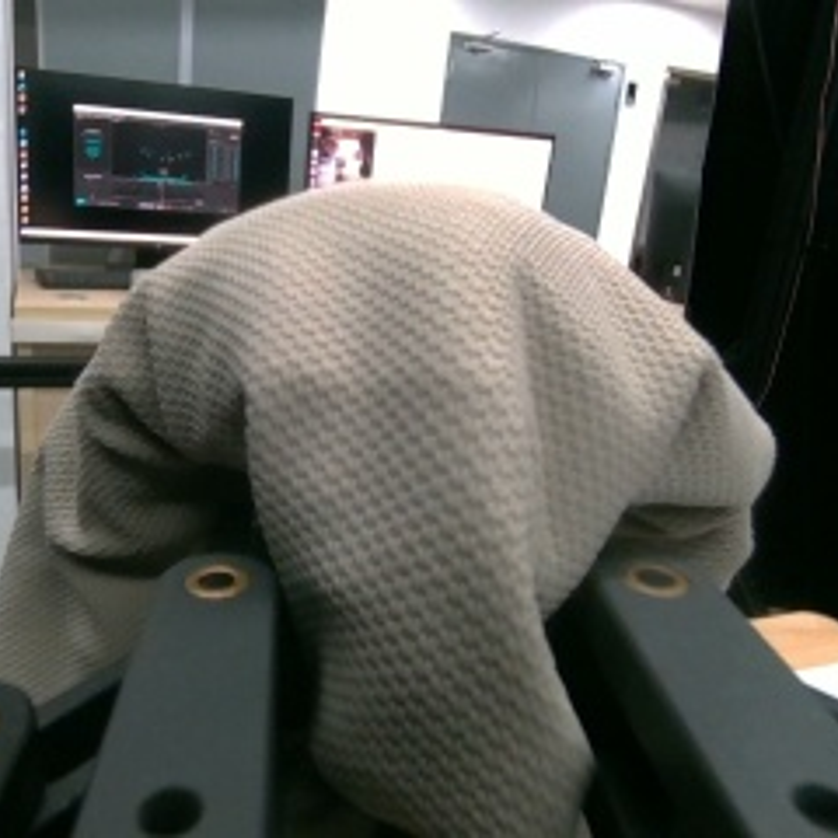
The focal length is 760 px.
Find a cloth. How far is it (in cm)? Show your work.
Position in the image: (396, 368)
Endpoints: (311, 732), (503, 200)
Apparent size = √((503 − 311)² + (732 − 200)²) = 566 px
Physical size ≈ 5.8 cm
Distance = focal length × physical size ÷ apparent size = 760 × 5.8 ÷ 566 = 7.8 cm
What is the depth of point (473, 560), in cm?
6.7
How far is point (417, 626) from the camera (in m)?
0.068
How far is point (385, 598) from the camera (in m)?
0.069
